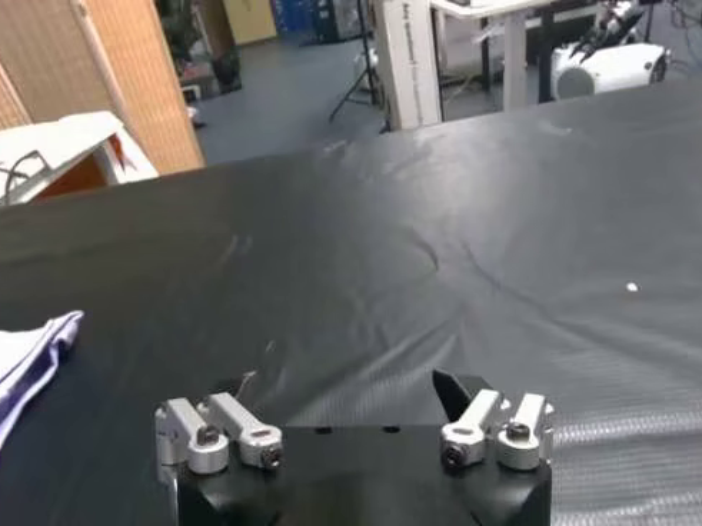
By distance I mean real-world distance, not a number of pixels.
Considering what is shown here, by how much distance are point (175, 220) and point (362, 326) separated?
1.021 ft

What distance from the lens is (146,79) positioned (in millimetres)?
2275

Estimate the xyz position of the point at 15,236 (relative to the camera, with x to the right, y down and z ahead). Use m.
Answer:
(-0.448, -0.035, 0.598)

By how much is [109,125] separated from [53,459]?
109.8cm

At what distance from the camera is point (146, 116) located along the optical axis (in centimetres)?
250.9

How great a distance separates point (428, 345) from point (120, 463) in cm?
20.2

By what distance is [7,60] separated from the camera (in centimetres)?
201.0

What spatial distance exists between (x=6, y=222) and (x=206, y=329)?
1.604ft

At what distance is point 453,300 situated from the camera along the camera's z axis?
0.34 m

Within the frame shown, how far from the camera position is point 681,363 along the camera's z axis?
25.8cm

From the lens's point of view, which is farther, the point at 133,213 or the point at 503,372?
the point at 133,213

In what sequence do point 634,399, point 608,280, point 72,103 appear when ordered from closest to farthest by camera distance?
point 634,399 → point 608,280 → point 72,103

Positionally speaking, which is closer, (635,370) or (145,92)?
(635,370)

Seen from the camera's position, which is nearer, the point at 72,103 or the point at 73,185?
the point at 73,185

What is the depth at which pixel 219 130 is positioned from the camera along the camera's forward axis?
372.4 cm

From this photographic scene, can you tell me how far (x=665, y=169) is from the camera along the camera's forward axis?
42.4 centimetres

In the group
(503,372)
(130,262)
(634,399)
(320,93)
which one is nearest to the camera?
(634,399)

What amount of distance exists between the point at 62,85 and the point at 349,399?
2.37m

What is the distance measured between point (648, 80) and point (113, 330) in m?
2.89

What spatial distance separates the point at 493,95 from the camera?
3.06 m

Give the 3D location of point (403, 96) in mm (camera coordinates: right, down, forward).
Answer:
(140, -447, 1281)

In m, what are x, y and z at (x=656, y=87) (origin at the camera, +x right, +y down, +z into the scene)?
(0.358, -0.205, 0.572)

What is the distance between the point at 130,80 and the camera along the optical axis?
2.16 meters
